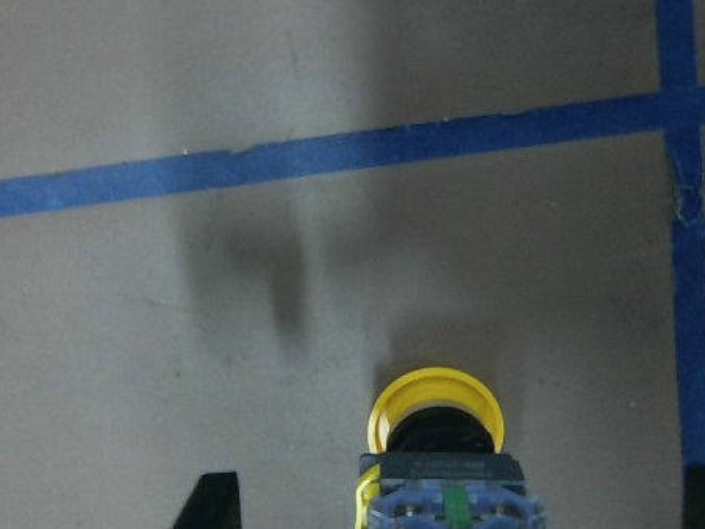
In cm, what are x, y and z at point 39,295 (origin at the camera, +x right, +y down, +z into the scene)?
(-8.6, 0.8, 20.7)

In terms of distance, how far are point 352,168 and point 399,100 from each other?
2.2cm

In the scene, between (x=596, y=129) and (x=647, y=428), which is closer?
(x=596, y=129)

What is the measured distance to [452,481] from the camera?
0.525 ft

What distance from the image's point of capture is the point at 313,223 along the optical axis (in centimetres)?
19.9

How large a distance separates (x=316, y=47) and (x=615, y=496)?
0.158m

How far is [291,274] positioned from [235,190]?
0.028 metres

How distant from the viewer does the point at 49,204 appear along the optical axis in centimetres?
20.0

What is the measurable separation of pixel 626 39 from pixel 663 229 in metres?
0.053

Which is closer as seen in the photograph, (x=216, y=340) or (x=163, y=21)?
(x=163, y=21)

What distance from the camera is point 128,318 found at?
208 millimetres

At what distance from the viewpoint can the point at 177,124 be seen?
193 mm

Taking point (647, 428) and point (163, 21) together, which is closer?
point (163, 21)

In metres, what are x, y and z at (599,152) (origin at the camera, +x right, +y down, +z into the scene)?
(0.067, -0.030, 0.190)

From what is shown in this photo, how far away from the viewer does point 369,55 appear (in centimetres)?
18.6

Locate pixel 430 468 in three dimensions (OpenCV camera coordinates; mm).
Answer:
(18, 46, 166)

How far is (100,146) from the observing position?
195 millimetres

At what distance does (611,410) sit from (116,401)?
14.4cm

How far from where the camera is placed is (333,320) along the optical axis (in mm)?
207

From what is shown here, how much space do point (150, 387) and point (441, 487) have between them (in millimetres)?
96

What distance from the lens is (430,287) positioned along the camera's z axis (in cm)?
20.3
